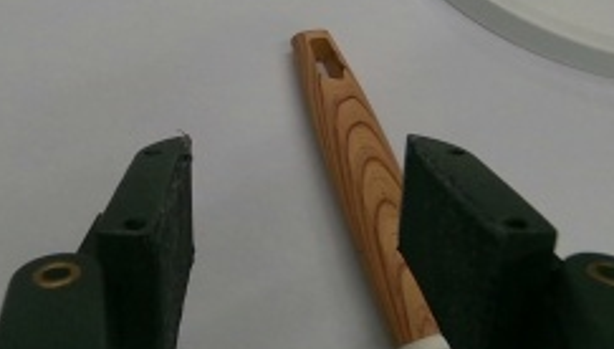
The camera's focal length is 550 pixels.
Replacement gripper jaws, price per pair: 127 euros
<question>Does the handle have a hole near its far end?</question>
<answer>Yes, there is a slot-shaped hole near its far end.</answer>
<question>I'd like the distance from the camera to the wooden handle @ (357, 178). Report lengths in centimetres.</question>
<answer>17 cm, roughly.</answer>
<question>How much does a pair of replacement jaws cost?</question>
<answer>127 euros</answer>
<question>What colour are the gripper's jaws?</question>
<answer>black or very dark grey</answer>
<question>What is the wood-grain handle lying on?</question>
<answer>a plain white surface</answer>
